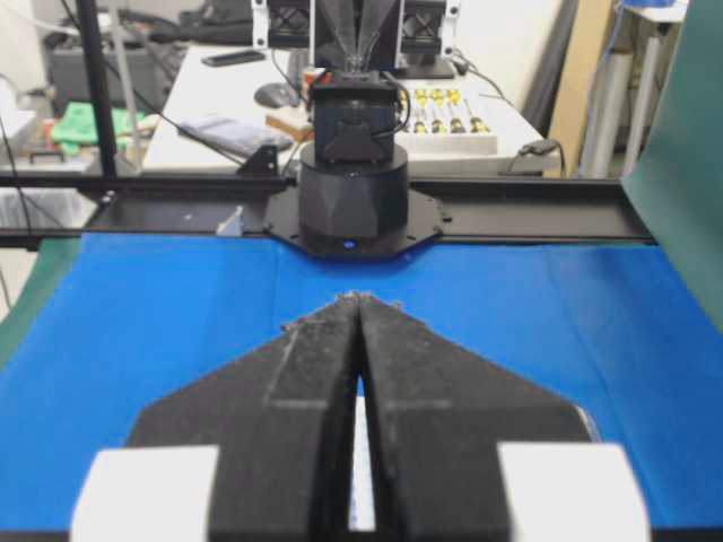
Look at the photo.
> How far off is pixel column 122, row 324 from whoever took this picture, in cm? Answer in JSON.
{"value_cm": 60.5}
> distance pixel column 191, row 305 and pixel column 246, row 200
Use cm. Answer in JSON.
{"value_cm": 24.1}
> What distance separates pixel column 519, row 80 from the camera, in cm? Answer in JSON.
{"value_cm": 279.3}
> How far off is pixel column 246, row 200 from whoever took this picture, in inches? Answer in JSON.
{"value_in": 33.2}
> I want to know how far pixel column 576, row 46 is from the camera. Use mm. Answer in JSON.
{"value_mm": 2826}
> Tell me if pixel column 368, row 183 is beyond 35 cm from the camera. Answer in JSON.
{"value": true}
